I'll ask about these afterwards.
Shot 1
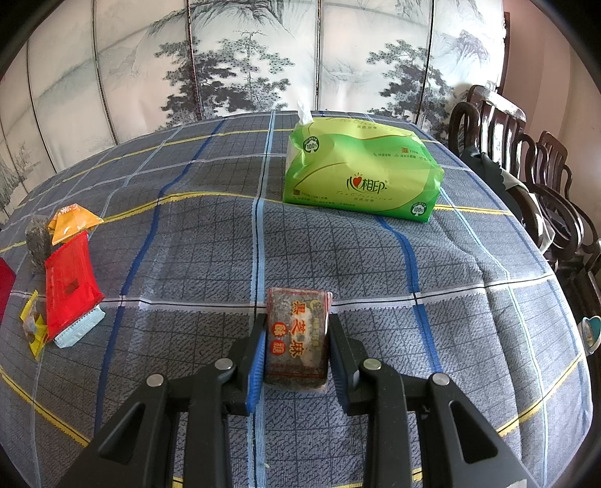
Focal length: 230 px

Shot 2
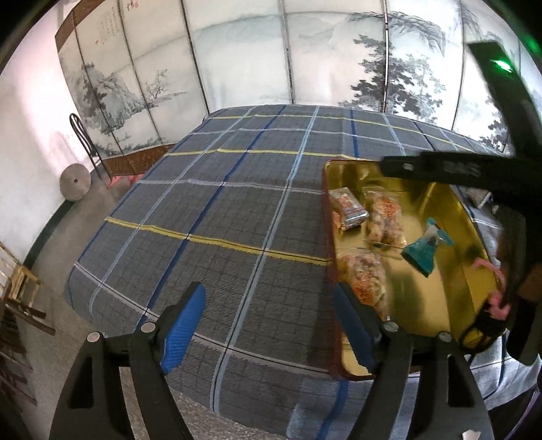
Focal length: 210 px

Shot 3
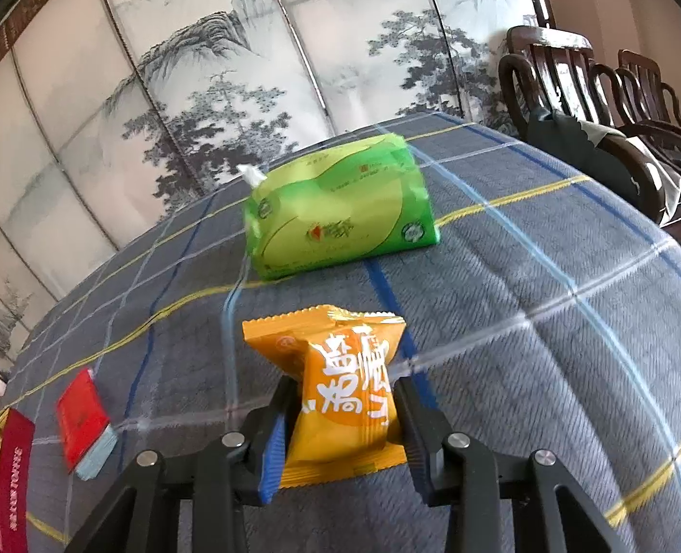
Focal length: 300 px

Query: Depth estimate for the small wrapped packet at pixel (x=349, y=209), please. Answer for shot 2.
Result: 218 mm
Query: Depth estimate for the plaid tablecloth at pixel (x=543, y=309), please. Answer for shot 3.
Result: 125 mm
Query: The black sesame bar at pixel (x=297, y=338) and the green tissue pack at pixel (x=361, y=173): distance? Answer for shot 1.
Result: 127 mm
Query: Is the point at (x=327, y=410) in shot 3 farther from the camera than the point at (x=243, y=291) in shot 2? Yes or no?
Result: no
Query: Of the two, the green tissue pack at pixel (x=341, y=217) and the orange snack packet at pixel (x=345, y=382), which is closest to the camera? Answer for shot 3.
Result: the orange snack packet
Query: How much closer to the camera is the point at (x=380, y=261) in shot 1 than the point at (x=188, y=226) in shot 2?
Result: 120 mm
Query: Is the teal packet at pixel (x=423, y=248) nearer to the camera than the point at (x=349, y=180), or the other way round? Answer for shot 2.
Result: the teal packet at pixel (x=423, y=248)
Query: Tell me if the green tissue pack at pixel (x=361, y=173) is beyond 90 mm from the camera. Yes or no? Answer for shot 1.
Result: yes
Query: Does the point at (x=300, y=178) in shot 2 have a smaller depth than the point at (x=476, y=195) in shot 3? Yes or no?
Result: no
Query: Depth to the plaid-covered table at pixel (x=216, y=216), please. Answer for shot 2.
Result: 269 mm
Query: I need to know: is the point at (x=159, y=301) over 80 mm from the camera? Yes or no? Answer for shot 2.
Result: yes
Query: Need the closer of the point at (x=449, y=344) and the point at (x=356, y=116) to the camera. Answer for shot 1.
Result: the point at (x=449, y=344)
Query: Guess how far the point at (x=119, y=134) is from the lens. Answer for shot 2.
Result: 1261 mm
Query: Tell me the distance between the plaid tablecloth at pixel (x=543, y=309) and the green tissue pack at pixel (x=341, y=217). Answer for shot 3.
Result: 128 mm
